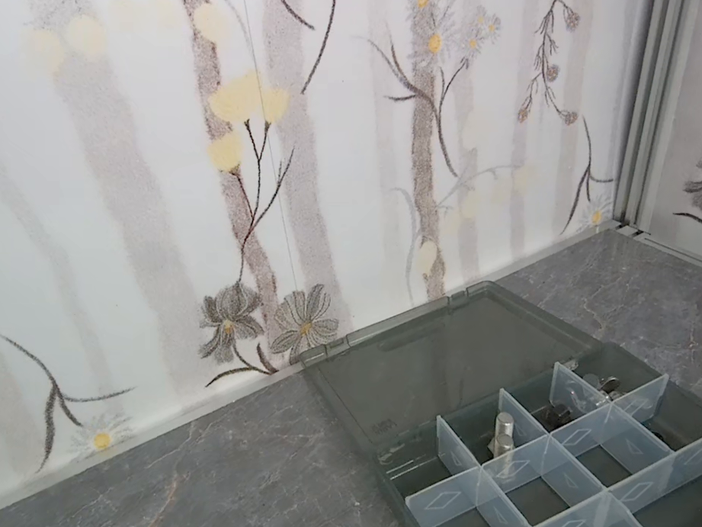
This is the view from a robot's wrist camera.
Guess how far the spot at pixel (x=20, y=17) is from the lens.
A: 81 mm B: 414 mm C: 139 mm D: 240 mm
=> B: 414 mm
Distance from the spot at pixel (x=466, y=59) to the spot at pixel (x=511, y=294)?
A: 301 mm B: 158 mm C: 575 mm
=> A: 301 mm
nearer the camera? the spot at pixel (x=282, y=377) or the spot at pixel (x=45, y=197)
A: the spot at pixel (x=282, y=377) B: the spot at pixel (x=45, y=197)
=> B: the spot at pixel (x=45, y=197)
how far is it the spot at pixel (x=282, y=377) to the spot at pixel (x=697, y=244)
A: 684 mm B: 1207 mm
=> A: 684 mm
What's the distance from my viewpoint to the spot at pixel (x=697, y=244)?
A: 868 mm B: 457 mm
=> A: 868 mm
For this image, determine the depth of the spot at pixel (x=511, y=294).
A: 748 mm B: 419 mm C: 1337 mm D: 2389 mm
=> A: 748 mm
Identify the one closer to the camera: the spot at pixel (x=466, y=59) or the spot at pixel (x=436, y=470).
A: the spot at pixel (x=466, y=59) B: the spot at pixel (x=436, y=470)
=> B: the spot at pixel (x=436, y=470)
